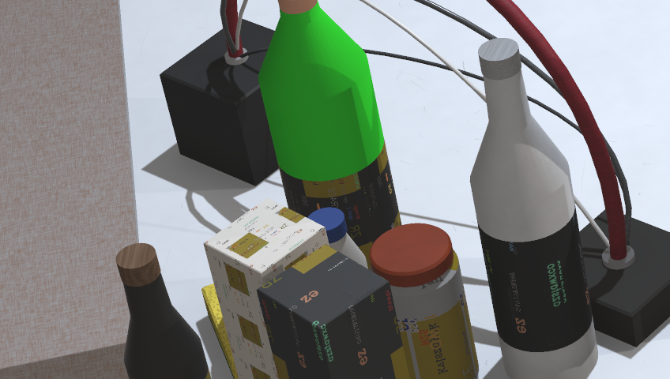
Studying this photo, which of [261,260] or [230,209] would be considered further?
[230,209]

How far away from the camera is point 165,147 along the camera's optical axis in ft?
8.140

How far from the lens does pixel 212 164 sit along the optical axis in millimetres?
2435

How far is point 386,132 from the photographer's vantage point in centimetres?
243.8

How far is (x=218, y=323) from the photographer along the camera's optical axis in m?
2.207

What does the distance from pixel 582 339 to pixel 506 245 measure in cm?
11.8

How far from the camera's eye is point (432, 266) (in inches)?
80.66

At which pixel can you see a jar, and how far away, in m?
[427, 301], 2.059 m

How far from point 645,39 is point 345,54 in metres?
0.484

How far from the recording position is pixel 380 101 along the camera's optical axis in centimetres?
247.9

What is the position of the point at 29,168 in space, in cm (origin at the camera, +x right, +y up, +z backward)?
(-42.9, 2.9, -377.0)

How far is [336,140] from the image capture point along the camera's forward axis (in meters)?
2.105

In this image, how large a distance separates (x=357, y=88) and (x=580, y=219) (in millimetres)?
289

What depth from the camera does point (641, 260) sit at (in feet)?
7.116

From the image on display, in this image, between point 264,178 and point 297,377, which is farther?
point 264,178

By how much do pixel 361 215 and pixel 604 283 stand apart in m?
0.202

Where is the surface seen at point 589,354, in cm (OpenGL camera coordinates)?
(20.1, -13.1, -211.6)
